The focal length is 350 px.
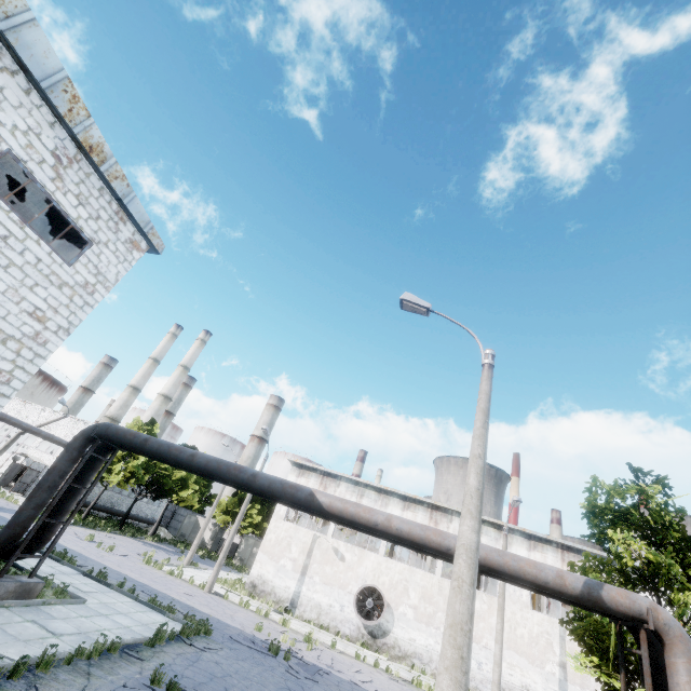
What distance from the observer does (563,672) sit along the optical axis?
2072 centimetres

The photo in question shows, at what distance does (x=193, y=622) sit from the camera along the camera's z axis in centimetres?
1407

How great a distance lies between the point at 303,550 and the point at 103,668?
19.3 meters

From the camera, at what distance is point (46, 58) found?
852 cm

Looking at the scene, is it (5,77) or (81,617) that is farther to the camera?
(81,617)

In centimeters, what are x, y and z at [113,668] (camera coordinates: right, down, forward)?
(-584, 816, 872)

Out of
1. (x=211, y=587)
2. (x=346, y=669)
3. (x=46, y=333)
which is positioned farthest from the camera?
(x=211, y=587)

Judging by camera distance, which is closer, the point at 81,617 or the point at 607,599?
the point at 607,599

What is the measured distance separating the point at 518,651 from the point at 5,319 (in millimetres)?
30458

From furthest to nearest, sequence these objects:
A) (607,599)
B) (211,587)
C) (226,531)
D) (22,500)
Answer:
1. (226,531)
2. (22,500)
3. (211,587)
4. (607,599)

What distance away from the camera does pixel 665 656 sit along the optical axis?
23.9 ft

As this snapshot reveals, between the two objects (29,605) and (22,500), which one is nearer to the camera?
(29,605)

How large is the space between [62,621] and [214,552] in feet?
131

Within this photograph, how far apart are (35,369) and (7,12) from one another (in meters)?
8.47

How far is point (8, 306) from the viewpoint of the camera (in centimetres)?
894

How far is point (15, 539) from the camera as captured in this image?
10312mm

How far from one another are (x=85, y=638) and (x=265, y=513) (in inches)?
1674

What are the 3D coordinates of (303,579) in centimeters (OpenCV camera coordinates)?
(-301, 1695, 2505)

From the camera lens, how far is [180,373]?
62875 millimetres

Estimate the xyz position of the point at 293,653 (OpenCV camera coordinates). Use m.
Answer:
(-2.36, 13.90, 15.58)

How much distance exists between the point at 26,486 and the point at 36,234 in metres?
35.9

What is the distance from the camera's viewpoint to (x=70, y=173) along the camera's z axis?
32.0 ft

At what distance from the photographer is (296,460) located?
2969 centimetres
